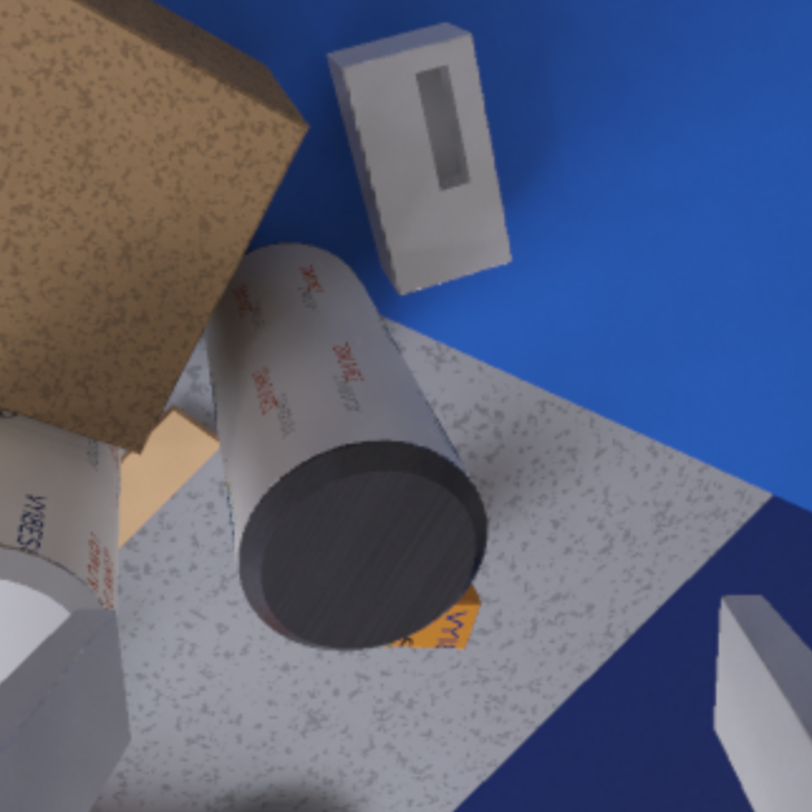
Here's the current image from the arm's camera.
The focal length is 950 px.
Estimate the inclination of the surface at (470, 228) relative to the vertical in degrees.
90
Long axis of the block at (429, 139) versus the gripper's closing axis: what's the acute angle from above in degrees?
79
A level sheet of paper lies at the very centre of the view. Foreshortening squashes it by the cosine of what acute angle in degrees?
31
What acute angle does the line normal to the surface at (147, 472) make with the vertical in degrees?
0
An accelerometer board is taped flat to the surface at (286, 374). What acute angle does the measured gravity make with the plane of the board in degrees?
0
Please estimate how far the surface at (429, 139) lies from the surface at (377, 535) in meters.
0.136
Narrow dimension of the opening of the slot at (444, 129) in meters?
0.009
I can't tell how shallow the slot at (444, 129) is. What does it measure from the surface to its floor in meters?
0.010
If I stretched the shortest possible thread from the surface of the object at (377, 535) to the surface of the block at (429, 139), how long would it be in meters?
0.008
